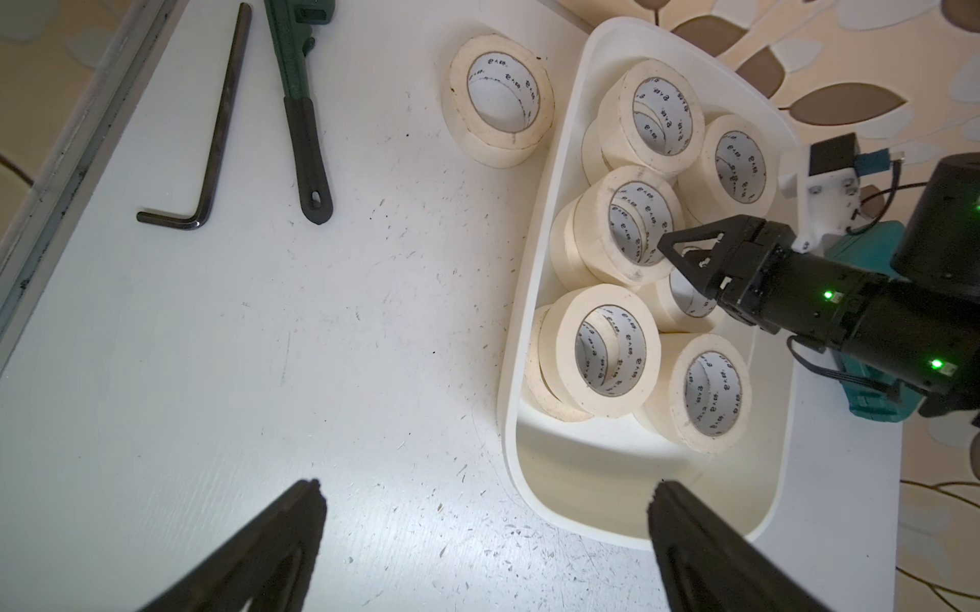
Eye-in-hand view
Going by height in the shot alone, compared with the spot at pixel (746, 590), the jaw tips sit higher.
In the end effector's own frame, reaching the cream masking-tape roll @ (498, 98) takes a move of 1 centimetre to the right, 11 centimetres up and 38 centimetres forward.
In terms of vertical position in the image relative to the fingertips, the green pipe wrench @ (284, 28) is further up.
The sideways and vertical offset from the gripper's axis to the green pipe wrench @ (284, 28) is 18 centimetres to the left and 16 centimetres up.
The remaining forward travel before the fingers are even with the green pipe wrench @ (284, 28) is 32 centimetres.
